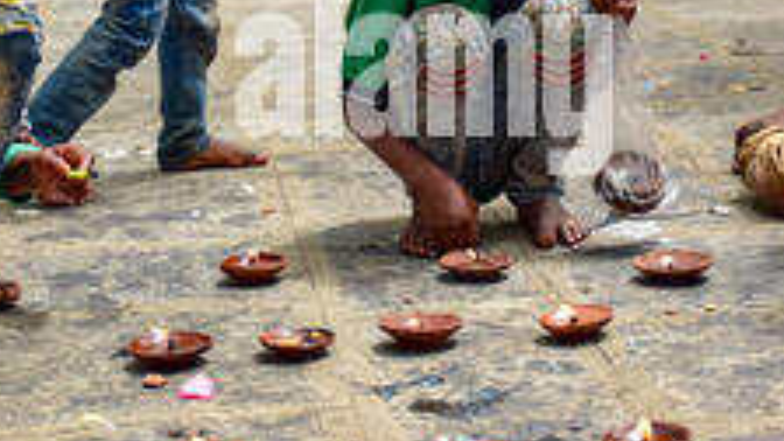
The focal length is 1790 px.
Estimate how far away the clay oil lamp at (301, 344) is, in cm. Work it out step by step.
Edge pixels: (260, 347), (334, 340)
Real size ≈ 11.7 cm
Size in pixels = √((334 - 260)² + (347 - 340)²) = 74 px
Depth = focal length × real size / size in pixels = 1790 × 11.7 / 74 = 283.0 cm
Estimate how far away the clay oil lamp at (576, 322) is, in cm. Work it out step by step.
Edge pixels: (538, 323), (613, 317)
Real size ≈ 11.8 cm
Size in pixels = √((613 - 538)² + (323 - 317)²) = 75 px
Depth = focal length × real size / size in pixels = 1790 × 11.8 / 75 = 281.6 cm
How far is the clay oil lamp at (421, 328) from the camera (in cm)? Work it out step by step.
Edge pixels: (379, 330), (462, 326)
Real size ≈ 13.0 cm
Size in pixels = √((462 - 379)² + (330 - 326)²) = 83 px
Depth = focal length × real size / size in pixels = 1790 × 13.0 / 83 = 280.4 cm
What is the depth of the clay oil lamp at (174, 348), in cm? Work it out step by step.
Edge pixels: (126, 348), (210, 350)
Real size ≈ 13.0 cm
Size in pixels = √((210 - 126)² + (350 - 348)²) = 84 px
Depth = focal length × real size / size in pixels = 1790 × 13.0 / 84 = 277.0 cm
